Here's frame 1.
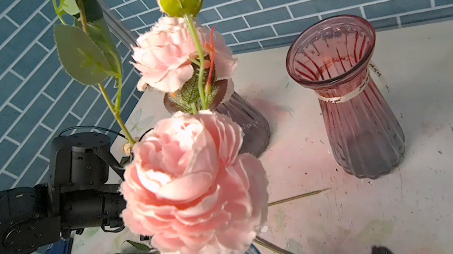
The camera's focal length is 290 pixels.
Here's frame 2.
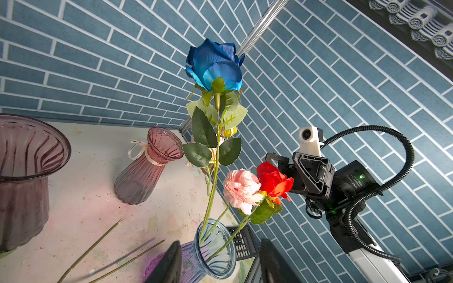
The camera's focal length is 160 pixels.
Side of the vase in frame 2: left.
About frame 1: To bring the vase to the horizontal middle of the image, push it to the left.
